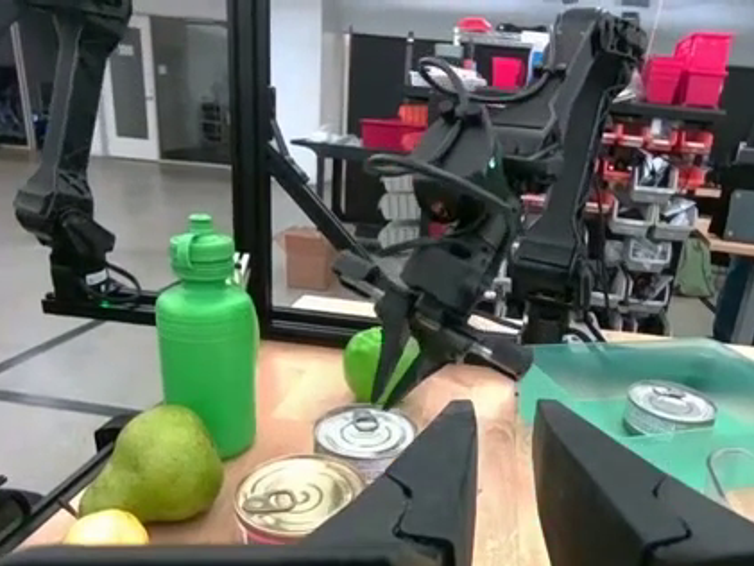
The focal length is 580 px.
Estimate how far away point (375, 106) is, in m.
3.932
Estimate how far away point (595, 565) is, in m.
0.072
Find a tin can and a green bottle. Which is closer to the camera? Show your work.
Tin can: pixel (301, 486), depth ≈ 38.9 cm
Green bottle: pixel (205, 310), depth ≈ 43.5 cm
Depths: 38.9 < 43.5
Answer: tin can
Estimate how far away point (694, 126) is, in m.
2.065
